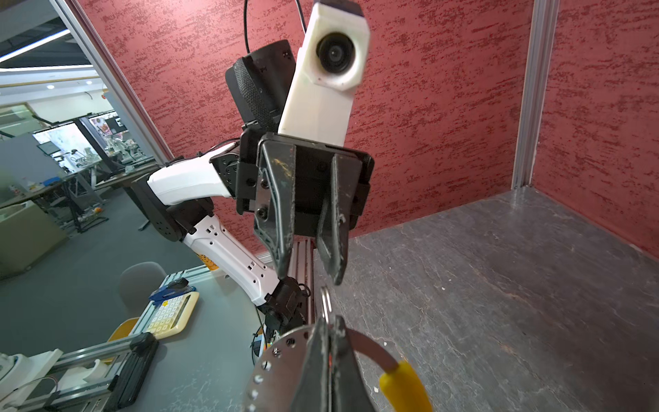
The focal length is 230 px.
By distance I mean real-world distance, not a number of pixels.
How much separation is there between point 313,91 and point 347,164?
54 millimetres

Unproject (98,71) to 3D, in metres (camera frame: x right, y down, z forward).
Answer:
(-0.529, -0.280, 0.538)

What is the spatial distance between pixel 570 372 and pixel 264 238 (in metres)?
0.534

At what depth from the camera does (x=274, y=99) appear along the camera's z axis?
8.62 inches

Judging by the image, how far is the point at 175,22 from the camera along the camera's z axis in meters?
0.524

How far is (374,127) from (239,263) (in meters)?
0.485

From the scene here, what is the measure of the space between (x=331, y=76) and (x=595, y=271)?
673mm

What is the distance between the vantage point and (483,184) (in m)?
0.773

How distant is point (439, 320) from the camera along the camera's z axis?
1.590 feet

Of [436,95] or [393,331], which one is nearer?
[393,331]

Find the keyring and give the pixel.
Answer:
[371, 349]

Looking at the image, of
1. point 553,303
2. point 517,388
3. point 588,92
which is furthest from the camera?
point 588,92

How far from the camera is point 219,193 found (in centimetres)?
31.8

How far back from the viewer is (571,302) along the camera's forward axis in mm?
442

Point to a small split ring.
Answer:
[325, 302]

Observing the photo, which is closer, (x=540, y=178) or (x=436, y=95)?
(x=436, y=95)

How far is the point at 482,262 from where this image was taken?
56.2cm

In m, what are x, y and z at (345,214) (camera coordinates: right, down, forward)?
(0.011, 0.007, 0.129)

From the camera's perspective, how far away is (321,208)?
0.181m
